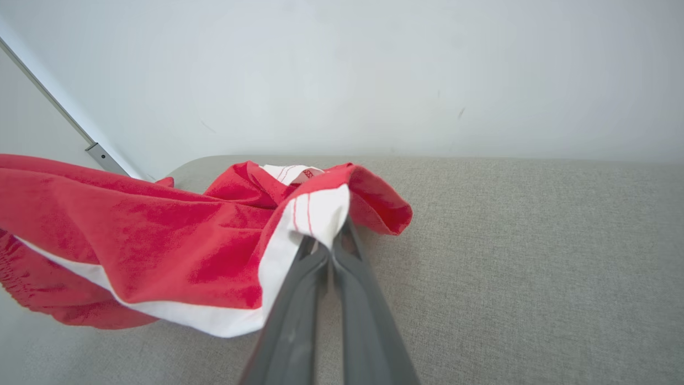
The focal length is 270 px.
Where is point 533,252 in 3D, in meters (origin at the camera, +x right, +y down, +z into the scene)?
(0.152, 0.047, 0.215)

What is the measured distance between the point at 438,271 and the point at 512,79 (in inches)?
11.45

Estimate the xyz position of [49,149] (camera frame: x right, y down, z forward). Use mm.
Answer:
(-850, -123, 738)

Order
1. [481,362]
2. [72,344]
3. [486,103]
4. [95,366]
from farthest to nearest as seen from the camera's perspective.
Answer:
[486,103]
[72,344]
[95,366]
[481,362]

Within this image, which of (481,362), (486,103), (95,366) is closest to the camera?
(481,362)

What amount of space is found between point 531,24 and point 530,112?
116 millimetres

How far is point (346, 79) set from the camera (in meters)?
0.441

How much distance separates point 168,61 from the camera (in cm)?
55.5

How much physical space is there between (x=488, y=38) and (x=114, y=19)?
70.5 cm

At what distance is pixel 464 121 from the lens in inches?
16.40

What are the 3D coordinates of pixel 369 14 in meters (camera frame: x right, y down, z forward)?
(0.037, -0.243, 0.364)

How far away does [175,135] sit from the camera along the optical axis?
72.0 cm

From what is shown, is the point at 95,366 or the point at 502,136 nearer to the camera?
the point at 95,366

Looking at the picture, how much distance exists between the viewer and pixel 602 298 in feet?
0.583

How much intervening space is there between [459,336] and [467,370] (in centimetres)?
2.0

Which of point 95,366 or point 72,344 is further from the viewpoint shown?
point 72,344

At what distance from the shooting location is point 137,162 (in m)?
0.892

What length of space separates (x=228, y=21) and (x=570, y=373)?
589 mm

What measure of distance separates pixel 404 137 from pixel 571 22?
25.3 cm

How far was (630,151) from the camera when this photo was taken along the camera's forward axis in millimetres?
355

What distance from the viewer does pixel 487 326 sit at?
18.4cm

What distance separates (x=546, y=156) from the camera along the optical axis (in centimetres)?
40.3

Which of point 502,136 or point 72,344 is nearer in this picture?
point 72,344
